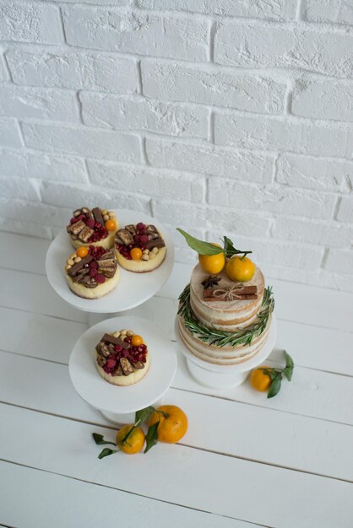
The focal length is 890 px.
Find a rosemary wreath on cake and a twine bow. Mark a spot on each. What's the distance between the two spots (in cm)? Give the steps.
Rosemary wreath on cake: pixel (221, 335), depth ≈ 148.8 cm
Twine bow: pixel (229, 293), depth ≈ 146.6 cm
Difference across the image ≈ 7.2 cm
Depth difference = 148.8 - 146.6 = 2.2 cm
Straight-line distance = sqrt(difference across the image^2 + depth difference^2) = sqrt(7.2^2 + 2.2^2) = 7.5 cm
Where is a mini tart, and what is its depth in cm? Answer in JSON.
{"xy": [122, 358], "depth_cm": 149.2}
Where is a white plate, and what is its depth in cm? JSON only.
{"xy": [127, 282], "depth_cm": 156.9}
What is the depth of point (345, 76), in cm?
146.1
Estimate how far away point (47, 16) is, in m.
1.518
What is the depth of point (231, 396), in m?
1.636
